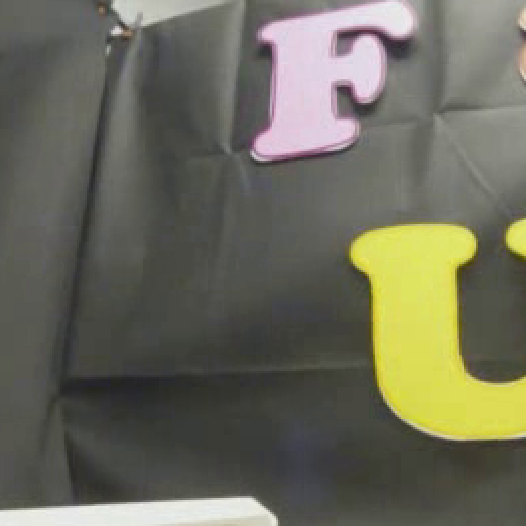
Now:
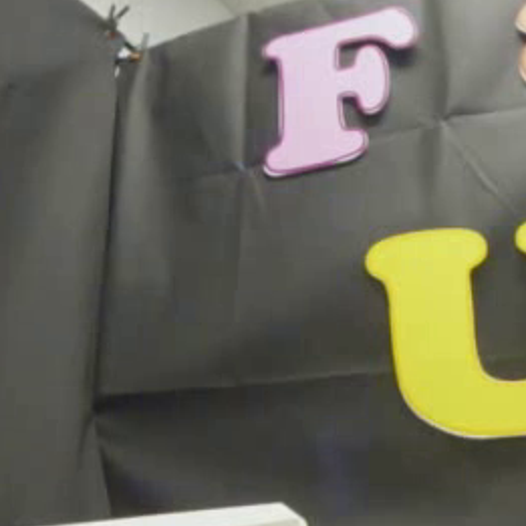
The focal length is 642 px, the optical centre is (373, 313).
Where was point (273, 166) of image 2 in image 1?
[260, 151]
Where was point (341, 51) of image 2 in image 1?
[338, 39]
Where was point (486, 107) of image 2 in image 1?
[483, 104]
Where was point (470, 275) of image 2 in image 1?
[457, 272]
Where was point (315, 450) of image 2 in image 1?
[283, 444]
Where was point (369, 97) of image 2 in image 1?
[364, 87]
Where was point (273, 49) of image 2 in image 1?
[268, 33]
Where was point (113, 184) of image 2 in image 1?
[96, 162]
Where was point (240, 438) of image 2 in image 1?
[209, 428]
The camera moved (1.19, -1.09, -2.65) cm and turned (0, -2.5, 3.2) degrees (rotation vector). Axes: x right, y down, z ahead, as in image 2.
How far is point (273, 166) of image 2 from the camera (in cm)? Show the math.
Match in image 1: (260, 151)
Lens distortion: too large to triangulate
Depth by eye ~ 104.3 cm
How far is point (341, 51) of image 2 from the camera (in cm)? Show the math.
Match in image 1: (338, 39)
Lens distortion: too large to triangulate
Depth by eye ~ 106.9 cm
